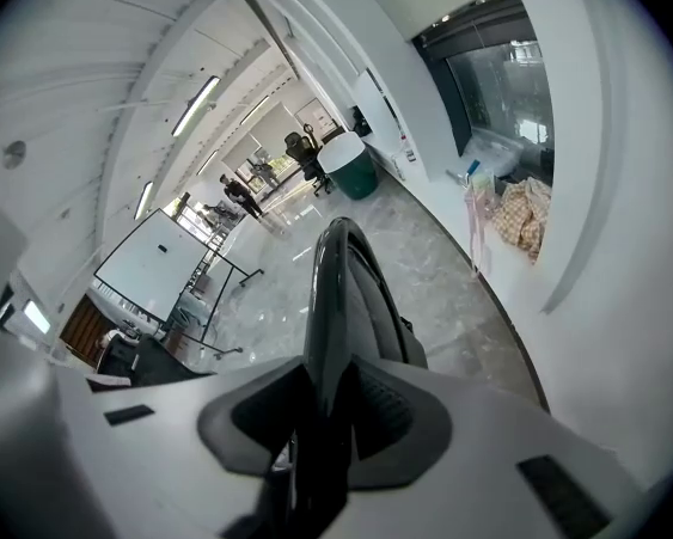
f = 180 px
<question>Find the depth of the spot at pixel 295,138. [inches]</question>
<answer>Looks like 113.6 inches.</answer>
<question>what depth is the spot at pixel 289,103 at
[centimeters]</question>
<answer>About 333.1 centimeters.</answer>
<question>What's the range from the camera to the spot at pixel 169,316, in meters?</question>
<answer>It's roughly 1.454 meters from the lens.</answer>
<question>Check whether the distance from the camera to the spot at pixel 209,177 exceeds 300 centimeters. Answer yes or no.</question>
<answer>yes</answer>
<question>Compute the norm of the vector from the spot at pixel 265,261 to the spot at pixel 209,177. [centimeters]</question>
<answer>The distance is about 337.0 centimeters.</answer>
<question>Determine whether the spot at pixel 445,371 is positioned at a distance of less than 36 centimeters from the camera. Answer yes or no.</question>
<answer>no</answer>
